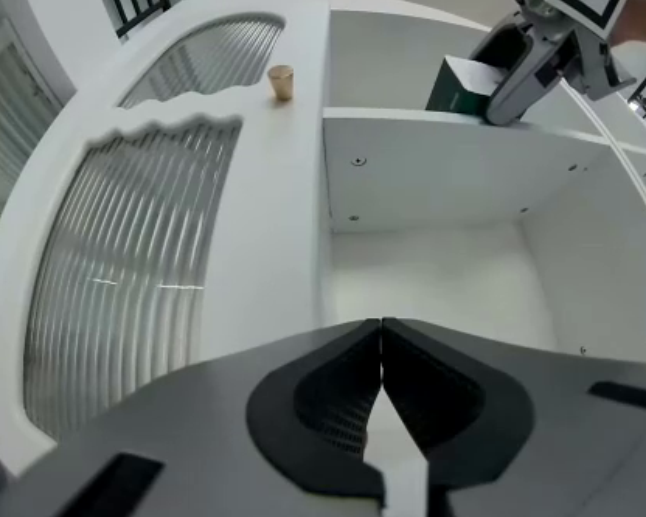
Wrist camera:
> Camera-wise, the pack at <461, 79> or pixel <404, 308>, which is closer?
pack at <461, 79>
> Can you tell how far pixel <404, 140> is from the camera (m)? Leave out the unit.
0.187
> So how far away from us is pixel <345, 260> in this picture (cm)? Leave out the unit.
38.1
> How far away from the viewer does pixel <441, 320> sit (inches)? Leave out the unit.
13.3
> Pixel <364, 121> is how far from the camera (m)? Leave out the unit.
0.171
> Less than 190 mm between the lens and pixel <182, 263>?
Yep
